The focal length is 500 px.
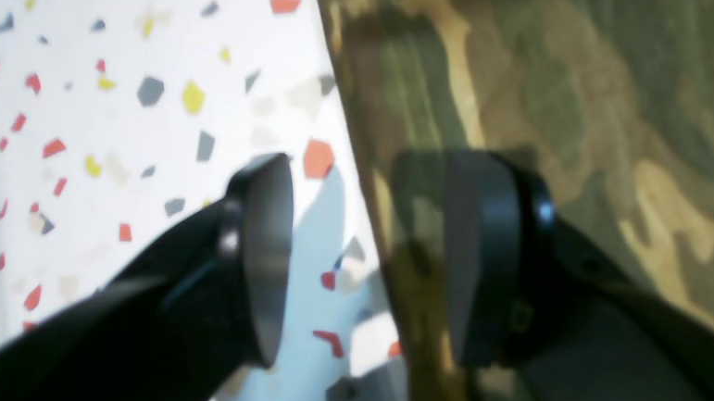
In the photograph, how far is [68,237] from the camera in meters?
0.213

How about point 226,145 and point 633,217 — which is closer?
point 633,217

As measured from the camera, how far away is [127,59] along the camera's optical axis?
212 mm

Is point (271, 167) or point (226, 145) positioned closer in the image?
point (271, 167)

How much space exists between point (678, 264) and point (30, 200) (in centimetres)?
24.7

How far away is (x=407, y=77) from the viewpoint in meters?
0.146

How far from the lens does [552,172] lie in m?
0.126

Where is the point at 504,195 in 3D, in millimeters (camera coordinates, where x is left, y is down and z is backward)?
(-24, -1, -80)

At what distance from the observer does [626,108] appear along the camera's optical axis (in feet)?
0.392

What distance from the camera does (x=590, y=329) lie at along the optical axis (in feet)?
0.236

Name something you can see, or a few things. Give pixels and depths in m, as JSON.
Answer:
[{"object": "shirt", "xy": [705, 72], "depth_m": 0.113}]

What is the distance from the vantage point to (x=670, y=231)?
110 millimetres

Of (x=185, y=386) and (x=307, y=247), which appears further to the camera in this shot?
(x=307, y=247)

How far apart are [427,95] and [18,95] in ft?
0.668

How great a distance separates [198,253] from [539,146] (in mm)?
88

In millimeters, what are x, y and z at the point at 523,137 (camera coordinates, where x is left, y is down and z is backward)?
(-44, -16, -130)

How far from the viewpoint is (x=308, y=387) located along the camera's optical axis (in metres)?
0.153

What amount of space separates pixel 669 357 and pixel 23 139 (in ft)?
0.866
